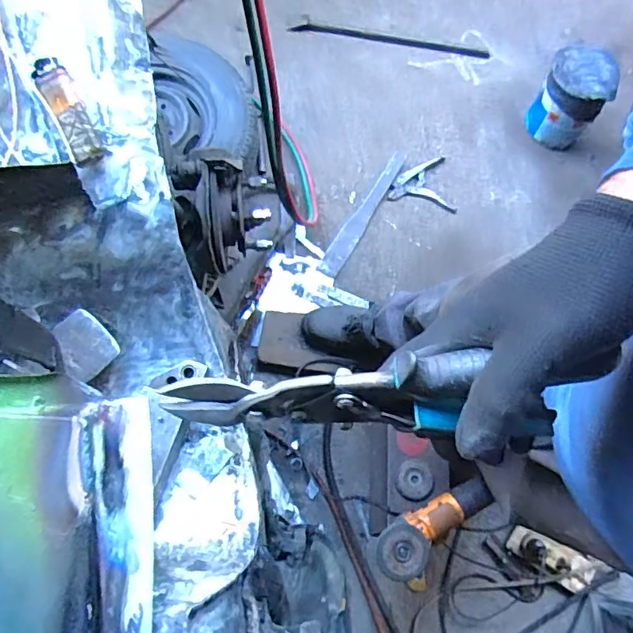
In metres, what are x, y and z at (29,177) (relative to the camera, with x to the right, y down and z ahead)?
(-0.192, -0.092, 0.357)

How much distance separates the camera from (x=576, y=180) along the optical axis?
5.097 feet

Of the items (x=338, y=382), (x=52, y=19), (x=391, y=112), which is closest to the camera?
(x=338, y=382)

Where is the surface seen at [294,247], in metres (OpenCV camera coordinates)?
(-0.060, -0.187, 1.448)

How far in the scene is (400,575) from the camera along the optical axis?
0.92 m

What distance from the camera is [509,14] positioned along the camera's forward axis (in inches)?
68.47

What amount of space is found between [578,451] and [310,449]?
0.93 m

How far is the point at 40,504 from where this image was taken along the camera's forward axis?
0.25 metres

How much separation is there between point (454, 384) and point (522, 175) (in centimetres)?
146.5

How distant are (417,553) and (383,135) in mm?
1149

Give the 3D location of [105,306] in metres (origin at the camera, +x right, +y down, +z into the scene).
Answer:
(-0.164, -0.008, 0.412)

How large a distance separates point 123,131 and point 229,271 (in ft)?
2.99

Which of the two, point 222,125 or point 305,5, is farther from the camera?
point 305,5

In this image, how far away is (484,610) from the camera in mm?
1220

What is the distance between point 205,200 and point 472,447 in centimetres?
73.6

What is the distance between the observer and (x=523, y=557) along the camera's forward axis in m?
1.23

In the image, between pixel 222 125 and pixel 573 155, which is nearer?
pixel 222 125

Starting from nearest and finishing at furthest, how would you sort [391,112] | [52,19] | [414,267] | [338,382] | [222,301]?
[338,382]
[52,19]
[222,301]
[414,267]
[391,112]

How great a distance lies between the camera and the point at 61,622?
242mm

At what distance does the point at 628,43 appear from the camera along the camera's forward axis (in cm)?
175.7

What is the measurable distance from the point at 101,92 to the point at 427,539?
0.87m

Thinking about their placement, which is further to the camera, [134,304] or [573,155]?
[573,155]

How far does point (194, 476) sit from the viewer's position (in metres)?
0.40
